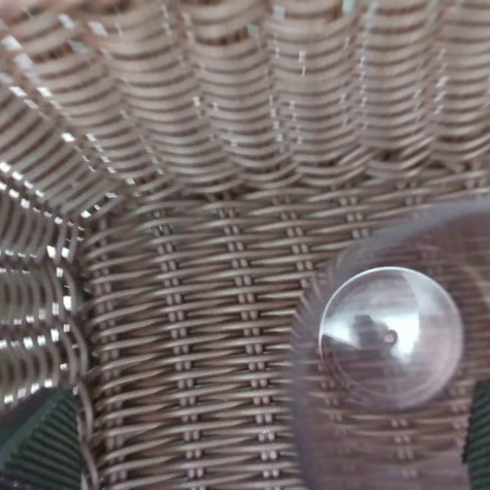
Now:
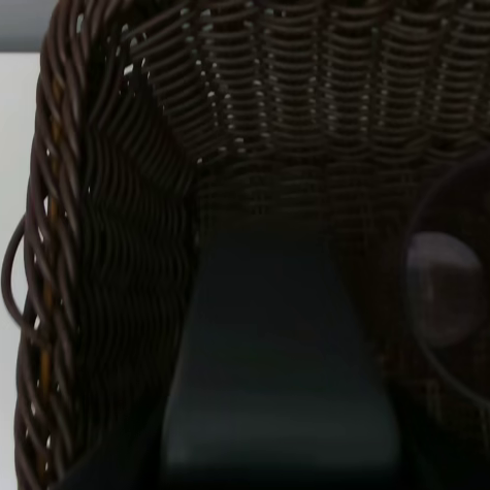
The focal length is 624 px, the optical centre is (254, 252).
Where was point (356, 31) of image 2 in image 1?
[228, 36]
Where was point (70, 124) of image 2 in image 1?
out of view
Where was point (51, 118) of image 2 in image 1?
out of view
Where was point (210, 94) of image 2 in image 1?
[66, 136]
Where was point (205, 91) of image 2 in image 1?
[56, 135]
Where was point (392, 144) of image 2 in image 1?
[323, 162]
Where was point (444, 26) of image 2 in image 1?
[348, 10]
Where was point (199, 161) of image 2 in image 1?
[85, 214]
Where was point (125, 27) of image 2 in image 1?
out of view
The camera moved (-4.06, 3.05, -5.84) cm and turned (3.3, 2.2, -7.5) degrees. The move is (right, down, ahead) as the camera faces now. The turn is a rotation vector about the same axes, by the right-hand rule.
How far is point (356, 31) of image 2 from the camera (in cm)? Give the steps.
In image 1: (228, 36)
Lens distortion: small
Corrected for the turn = (228, 36) rotated by (-3.3, -2.2, 7.5) degrees = (230, 72)
Disparity in x = 230 - 356 = -126 px
Pixels from centre = 230 - 254 = -24 px
Depth = (focal length × move right - pixels from centre × move ahead) / disparity = (624 × (-4.06) - (-24) × (-5.84)) / (-126) = (-2533.44 - 140.16) / (-126) = -2673.6 / (-126) = 21.2 cm
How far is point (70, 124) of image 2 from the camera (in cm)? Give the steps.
In image 1: out of view, so can't triangulate
Depth by eye ≈ 18.3 cm
